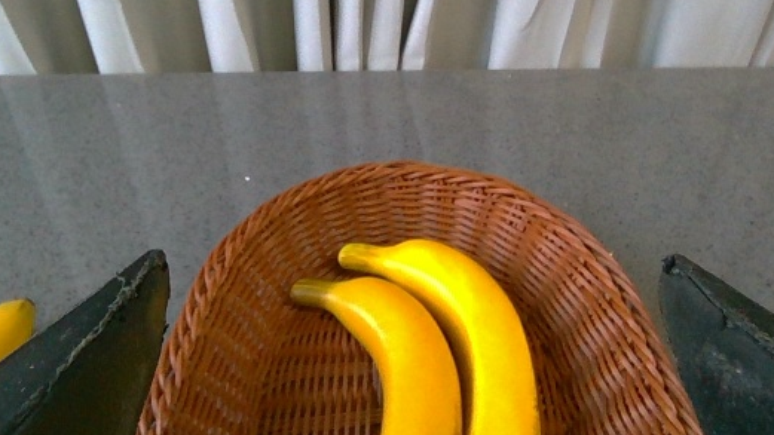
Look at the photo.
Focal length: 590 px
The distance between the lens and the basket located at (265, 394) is three hundred twenty-three millimetres.
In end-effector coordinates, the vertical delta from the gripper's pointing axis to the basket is two hundred fourteen millimetres down.
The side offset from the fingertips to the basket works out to sixty-three millimetres to the left.
